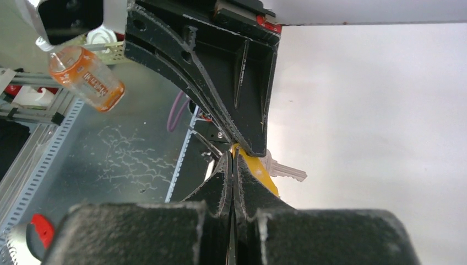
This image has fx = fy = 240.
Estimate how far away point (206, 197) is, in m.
0.08
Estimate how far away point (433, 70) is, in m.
0.48
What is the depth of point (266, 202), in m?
0.08
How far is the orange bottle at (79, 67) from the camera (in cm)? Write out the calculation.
Actual size ≈ 9.2 cm
Endpoints: (66, 87), (91, 52)
Size in the image = √((91 - 66)² + (87 - 52)²) = 43 px
Distance from the camera = focal length · actual size / size in the image = 240 · 9.2 / 43 = 51.3 cm
